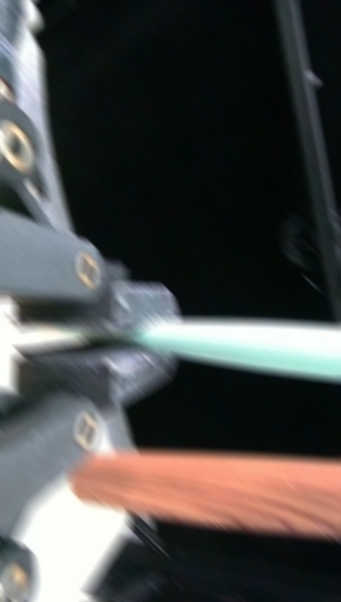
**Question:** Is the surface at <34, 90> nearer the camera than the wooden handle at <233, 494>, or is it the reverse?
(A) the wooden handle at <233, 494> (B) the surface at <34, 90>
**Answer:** (A)

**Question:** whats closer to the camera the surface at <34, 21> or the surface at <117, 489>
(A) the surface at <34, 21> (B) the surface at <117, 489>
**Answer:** (B)

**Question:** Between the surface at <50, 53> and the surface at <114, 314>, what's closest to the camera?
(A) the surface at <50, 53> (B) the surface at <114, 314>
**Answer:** (B)

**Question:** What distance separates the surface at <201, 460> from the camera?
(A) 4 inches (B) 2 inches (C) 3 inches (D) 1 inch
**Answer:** (A)

